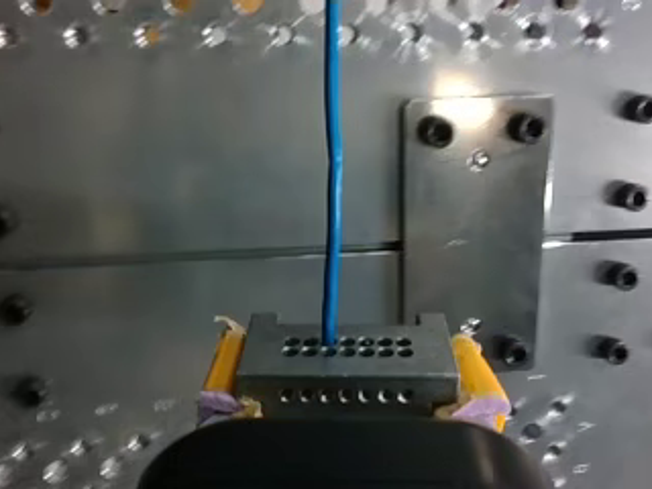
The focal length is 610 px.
Q1. The bolted holder plate at (x=477, y=219) — depth?
A1. Roughly 20.8 cm

Q2. what is distance of the spot at pixel (x=111, y=170) to the camera
A2. Roughly 19.5 cm

Q3. For my depth test, please say which of the spot at pixel (x=92, y=192) and the spot at pixel (x=612, y=379) is the farther object.
A3. The spot at pixel (x=612, y=379)

Q4. Tell me how far into the scene the spot at pixel (x=573, y=192) sits, measured from the camera.
A4. Roughly 21.4 cm

Q5. What is the true 3D distance from the spot at pixel (x=357, y=141) to the bolted holder plate at (x=477, y=219)?
A5. Roughly 4.9 cm

Q6. In this photo, does the spot at pixel (x=357, y=141) lie less than 40 cm from the point the shot was taken from? Yes or no?
A6. Yes

